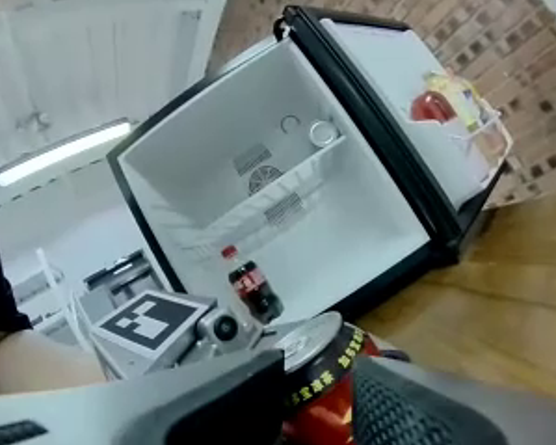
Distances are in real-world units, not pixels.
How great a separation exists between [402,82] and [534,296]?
0.396 m

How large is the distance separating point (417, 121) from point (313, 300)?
363 millimetres

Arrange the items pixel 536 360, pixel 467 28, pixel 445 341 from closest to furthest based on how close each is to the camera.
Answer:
pixel 536 360, pixel 445 341, pixel 467 28

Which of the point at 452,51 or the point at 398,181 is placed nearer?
the point at 398,181

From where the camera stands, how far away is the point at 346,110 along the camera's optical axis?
42.9cm

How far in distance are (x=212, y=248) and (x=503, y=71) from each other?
1.059 meters

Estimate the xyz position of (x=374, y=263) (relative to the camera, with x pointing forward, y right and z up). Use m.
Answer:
(0.490, 0.175, -0.076)

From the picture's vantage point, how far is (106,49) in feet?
6.309

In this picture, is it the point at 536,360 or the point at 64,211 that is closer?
the point at 536,360

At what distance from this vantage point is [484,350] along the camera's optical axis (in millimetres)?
190

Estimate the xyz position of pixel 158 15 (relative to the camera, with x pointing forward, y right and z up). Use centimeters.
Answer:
(191.1, -100.6, 163.0)

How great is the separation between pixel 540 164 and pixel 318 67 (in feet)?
2.952

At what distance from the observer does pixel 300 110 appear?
650mm

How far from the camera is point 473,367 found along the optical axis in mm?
184

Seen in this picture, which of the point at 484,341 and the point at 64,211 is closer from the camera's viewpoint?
the point at 484,341

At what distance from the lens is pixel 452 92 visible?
1.291ft

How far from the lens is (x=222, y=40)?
184.9 cm

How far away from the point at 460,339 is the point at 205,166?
610mm

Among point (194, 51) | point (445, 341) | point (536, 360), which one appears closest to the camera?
point (536, 360)

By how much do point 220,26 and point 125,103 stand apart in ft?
4.571

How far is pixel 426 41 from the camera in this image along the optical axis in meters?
0.861

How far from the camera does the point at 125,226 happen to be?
4.950 meters

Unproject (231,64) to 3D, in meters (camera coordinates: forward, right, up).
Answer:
(0.468, -0.090, 0.282)
